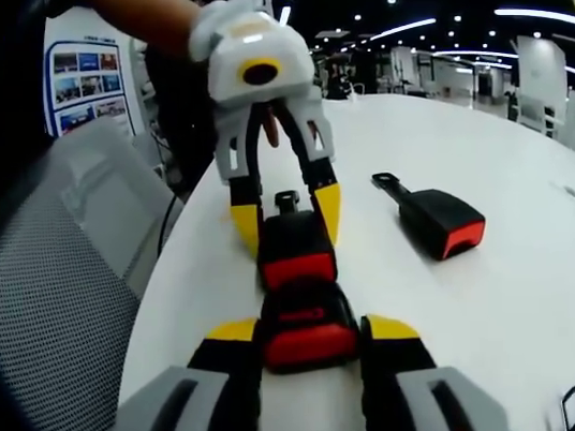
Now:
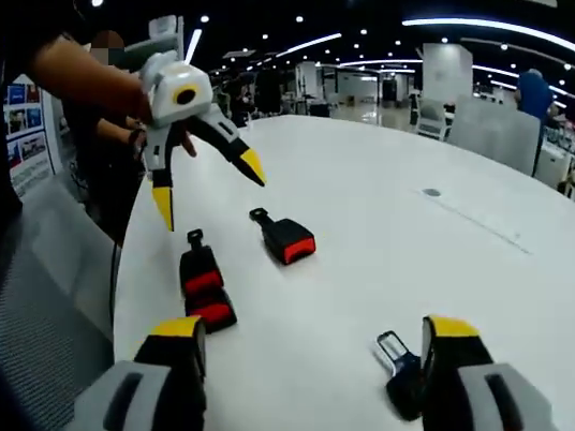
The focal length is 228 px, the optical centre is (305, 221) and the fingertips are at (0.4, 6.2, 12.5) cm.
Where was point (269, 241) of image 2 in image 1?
[416, 220]
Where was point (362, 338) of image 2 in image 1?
[544, 394]
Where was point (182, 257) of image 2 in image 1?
[266, 224]
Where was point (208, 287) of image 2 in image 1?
[310, 281]
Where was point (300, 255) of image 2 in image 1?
[463, 247]
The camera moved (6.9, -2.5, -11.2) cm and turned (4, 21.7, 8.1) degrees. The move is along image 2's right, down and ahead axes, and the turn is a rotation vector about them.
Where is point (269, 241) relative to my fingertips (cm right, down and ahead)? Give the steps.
Match in image 1: (416, 220)
Lens distortion: too large to triangulate
Depth ~ 30.3 cm
Right of the camera = (x - centre x) * depth / focal length = (269 - 305) * 30.3 / 228 = -4.8 cm
Down from the camera = (y - centre y) * depth / focal length = (241 - 221) * 30.3 / 228 = 2.7 cm
From the fingertips = (right, down, depth) - fingertips = (-4.8, 2.7, 30.3) - (0.4, 6.2, 12.5) = (-5.2, -3.5, 17.8) cm
Between the fingers? no
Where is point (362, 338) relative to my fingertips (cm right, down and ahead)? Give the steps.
Match in image 1: (544, 394)
Lens distortion: too large to triangulate
Depth ~ 19.2 cm
Right of the camera ~ 5.4 cm
Down from the camera ~ 11.1 cm
From the fingertips = (right, down, depth) - fingertips = (5.4, 11.1, 19.2) - (0.4, 6.2, 12.5) = (5.0, 4.9, 6.7) cm
Between the fingers? no
